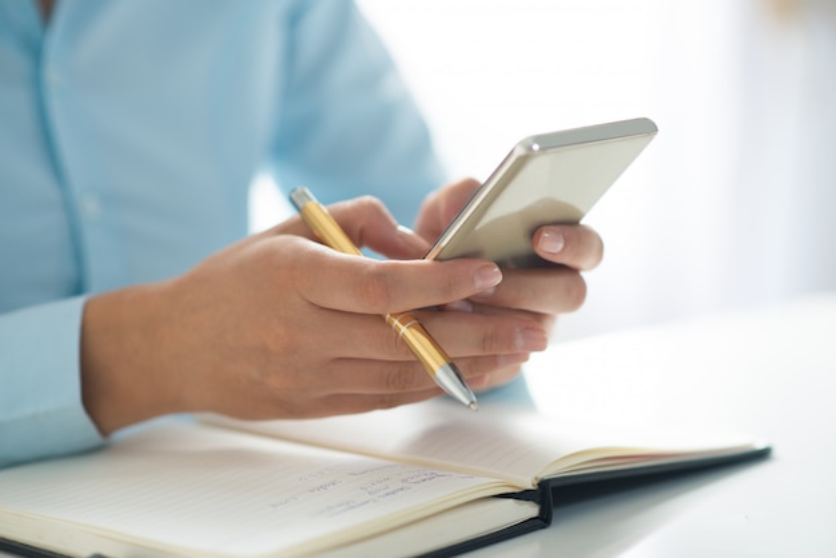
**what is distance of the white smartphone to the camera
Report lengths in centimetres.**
about 56.8cm

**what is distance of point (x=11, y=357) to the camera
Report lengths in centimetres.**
about 65.0cm

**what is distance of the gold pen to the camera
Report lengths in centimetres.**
about 58.1cm

